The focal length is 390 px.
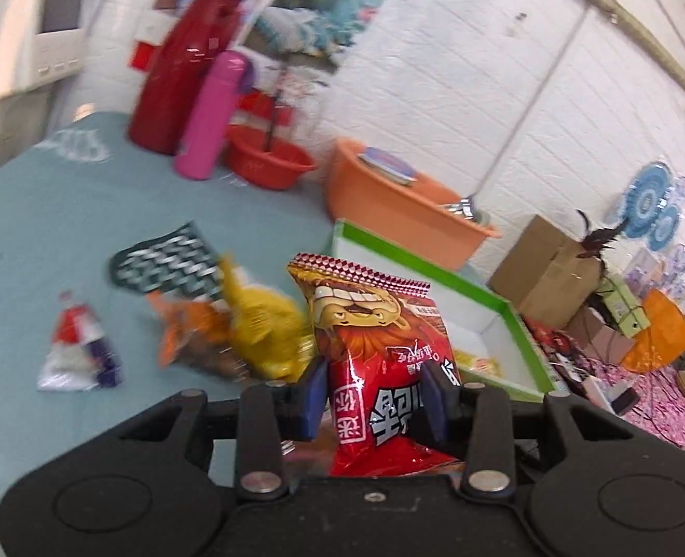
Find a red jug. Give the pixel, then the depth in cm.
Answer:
(183, 77), 51.3 cm

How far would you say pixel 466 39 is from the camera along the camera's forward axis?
2.203 ft

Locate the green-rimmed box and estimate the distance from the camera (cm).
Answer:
(500, 331), 51.1 cm

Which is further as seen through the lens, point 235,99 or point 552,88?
point 552,88

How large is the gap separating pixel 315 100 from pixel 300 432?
0.67 metres

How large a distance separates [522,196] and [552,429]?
976mm

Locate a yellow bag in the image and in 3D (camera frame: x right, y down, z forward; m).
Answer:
[261,326], at (-0.052, 0.031, 0.246)

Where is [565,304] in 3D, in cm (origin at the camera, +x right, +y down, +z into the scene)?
(62.7, 7.4, 96.1)

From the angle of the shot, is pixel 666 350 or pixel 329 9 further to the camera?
pixel 666 350

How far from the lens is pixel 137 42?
555 mm

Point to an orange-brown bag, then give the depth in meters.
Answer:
(194, 336), 0.253 meters

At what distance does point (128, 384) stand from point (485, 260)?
37.91 inches

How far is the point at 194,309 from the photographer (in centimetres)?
26.2

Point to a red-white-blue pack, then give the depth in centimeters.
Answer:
[80,352], 20.3 centimeters

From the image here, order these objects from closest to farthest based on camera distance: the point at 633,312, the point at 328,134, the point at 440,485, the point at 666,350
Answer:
1. the point at 440,485
2. the point at 328,134
3. the point at 633,312
4. the point at 666,350

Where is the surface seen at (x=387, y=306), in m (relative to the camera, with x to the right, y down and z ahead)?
(0.020, 0.013, 0.171)

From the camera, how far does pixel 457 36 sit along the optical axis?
0.67m

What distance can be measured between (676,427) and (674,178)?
90.7 centimetres

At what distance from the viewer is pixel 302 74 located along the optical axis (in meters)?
0.62

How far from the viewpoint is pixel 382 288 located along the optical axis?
182 mm

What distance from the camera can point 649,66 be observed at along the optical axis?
73.1 cm

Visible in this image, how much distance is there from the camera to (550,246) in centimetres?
89.1

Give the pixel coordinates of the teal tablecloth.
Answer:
(28, 243)
